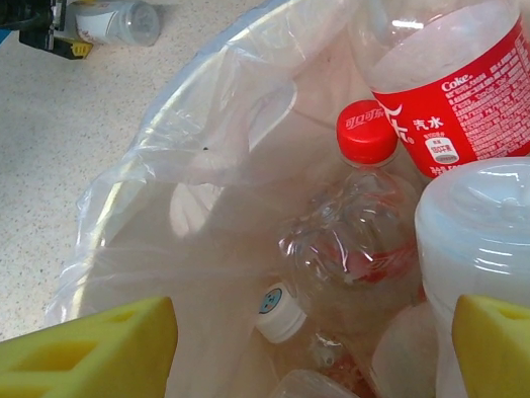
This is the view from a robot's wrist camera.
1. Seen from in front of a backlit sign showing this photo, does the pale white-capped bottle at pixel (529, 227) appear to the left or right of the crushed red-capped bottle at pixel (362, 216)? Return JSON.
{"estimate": "right"}
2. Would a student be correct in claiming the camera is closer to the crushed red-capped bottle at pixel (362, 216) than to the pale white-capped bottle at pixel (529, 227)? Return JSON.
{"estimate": "no"}
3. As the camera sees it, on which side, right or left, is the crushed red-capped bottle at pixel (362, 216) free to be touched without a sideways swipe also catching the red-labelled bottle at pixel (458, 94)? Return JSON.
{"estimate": "left"}
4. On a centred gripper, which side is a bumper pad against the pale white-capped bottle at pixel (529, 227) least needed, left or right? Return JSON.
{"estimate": "left"}
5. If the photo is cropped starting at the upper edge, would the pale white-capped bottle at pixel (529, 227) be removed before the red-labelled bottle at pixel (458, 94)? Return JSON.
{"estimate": "no"}
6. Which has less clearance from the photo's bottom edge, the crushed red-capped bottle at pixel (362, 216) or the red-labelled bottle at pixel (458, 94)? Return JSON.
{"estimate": "the crushed red-capped bottle"}
